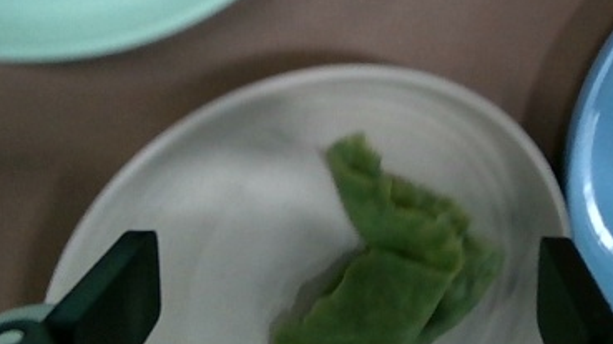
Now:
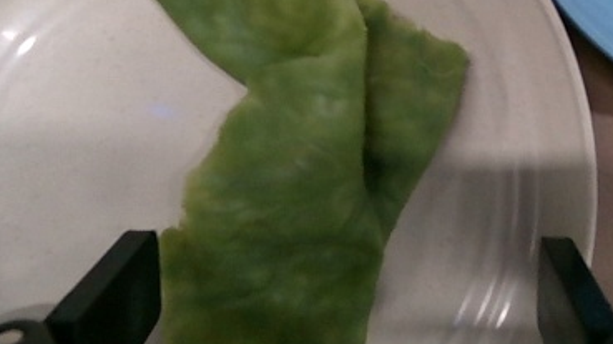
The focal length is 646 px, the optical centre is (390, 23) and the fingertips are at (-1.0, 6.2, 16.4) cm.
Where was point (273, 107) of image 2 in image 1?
[384, 274]
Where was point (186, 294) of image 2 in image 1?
out of view
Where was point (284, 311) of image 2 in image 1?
out of view
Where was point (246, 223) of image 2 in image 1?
[341, 337]
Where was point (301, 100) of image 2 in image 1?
[405, 285]
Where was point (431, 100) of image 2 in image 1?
[476, 286]
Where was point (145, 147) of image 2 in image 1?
[292, 259]
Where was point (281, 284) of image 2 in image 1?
out of view
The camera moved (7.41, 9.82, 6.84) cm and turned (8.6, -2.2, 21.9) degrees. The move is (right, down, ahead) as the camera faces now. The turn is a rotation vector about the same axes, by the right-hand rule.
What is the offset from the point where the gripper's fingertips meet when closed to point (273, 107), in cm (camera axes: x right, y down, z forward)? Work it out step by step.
Same point in image 1: (384, 274)
Lens distortion: small
Corrected for the turn = (384, 274) rotated by (-8.6, 2.2, -21.9) degrees = (529, 370)
Parallax in y = 370 − 107 = 263 px
Pixels from centre = 370 − 23 = 347 px
Depth = (focal length × move down − pixels from centre × move ahead) ÷ parallax = (646 × 9.82 − 347 × 6.84) ÷ 263 = (6343.72 − 2373.48) ÷ 263 = 3970.24 ÷ 263 = 15.1 cm
Right of the camera = (x − centre x) × depth ÷ focal length = (273 − 390) × 15.1 ÷ 646 = -2.7 cm
Down from the camera = (y − centre y) × depth ÷ focal length = (107 − 23) × 15.1 ÷ 646 = 2.0 cm
From the fingertips = (right, down, depth) − fingertips = (-2.7, 2.0, 15.1) − (-1.0, 6.2, 16.4) = (-1.7, -4.2, -1.3) cm
Between the fingers? no
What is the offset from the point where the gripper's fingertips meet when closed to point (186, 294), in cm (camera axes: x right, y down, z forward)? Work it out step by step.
Same point in image 1: out of view, so can't triangulate
Depth ≈ 14.7 cm
Right of the camera = (x − centre x) × depth ÷ focal length = (186 − 390) × 14.7 ÷ 646 = -4.6 cm
Down from the camera = (y − centre y) × depth ÷ focal length = (294 − 23) × 14.7 ÷ 646 = 6.2 cm
From the fingertips = (right, down, depth) − fingertips = (-4.6, 6.2, 14.7) − (-1.0, 6.2, 16.4) = (-3.6, 0.0, -1.7) cm
Between the fingers? maybe
